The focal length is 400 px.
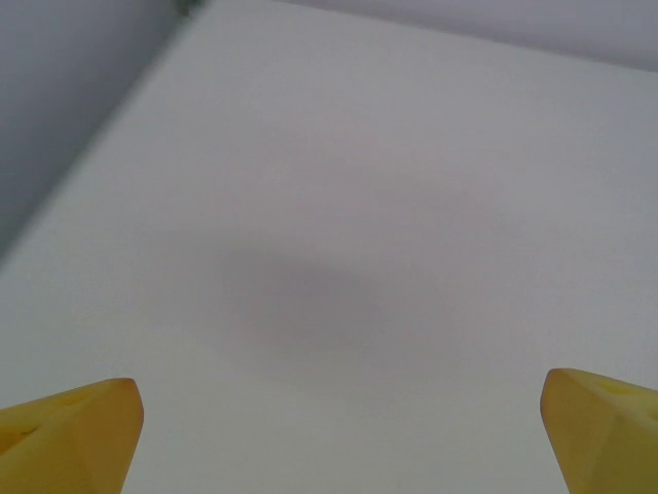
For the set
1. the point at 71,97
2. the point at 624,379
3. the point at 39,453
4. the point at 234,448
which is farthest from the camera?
the point at 71,97

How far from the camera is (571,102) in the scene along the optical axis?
412 mm

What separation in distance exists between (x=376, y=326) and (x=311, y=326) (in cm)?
4.5

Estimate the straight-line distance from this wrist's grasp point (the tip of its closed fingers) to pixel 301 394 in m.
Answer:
0.168

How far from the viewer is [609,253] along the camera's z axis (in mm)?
319

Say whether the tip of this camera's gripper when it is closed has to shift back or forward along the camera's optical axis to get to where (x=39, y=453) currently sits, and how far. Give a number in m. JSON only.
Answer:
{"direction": "back", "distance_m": 0.028}

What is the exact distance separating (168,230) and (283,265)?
9.2 centimetres

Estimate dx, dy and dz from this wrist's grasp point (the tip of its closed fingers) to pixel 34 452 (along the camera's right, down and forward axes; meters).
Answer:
(-0.049, -0.002, -0.029)

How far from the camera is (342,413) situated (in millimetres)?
246

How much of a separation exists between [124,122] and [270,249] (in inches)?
7.34

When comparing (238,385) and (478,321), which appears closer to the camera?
(238,385)

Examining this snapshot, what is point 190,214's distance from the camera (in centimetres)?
31.2

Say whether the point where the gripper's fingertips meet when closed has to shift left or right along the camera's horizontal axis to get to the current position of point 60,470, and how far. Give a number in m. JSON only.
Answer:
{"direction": "left", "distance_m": 0.048}

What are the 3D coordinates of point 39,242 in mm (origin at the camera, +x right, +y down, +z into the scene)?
(-209, -3, 291)

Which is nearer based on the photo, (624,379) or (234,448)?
(234,448)

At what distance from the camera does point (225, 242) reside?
0.988ft

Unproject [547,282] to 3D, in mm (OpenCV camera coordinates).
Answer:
(167, 27, 302)

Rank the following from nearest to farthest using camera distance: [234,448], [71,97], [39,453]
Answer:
[39,453] → [234,448] → [71,97]

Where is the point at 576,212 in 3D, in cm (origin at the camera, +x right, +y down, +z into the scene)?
(21.2, -2.9, 33.9)

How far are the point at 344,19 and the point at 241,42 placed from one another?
0.126 m

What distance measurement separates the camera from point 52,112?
1.243ft

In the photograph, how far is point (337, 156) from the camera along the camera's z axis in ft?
1.152

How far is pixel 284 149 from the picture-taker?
1.155ft

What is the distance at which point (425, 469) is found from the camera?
23.3 cm

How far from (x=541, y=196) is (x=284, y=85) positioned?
0.258m

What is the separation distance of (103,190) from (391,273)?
0.770ft

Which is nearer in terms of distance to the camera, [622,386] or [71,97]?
[622,386]
